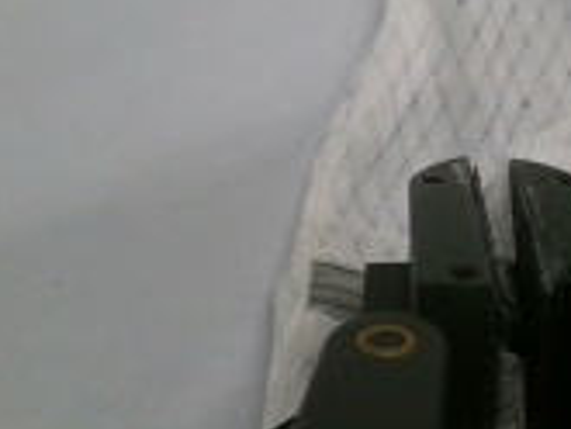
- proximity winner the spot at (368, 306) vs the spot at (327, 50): spot at (368, 306)
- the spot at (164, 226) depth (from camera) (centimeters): 14
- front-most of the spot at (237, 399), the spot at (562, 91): spot at (237, 399)
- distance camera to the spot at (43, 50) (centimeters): 14
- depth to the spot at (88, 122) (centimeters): 14
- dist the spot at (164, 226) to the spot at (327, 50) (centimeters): 5
